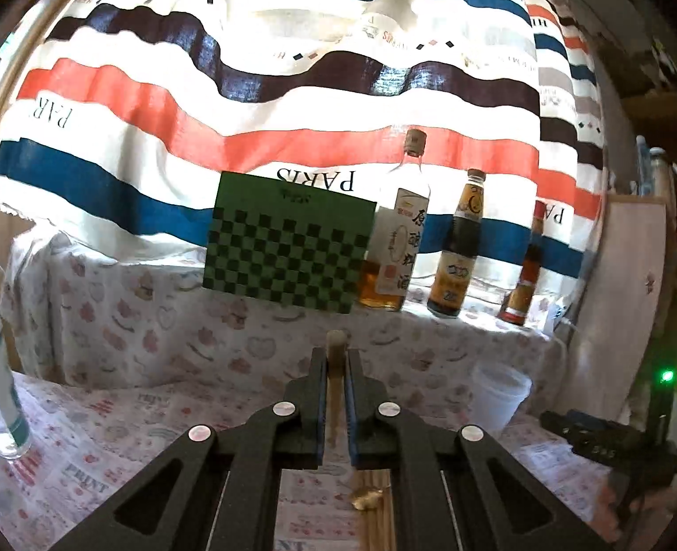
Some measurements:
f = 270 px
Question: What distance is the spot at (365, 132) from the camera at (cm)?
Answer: 37.8 cm

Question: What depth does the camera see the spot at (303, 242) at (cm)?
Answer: 28.6 cm

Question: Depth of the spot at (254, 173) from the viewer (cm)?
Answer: 35.5 cm

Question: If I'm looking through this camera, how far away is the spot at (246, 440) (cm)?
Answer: 5.7 cm

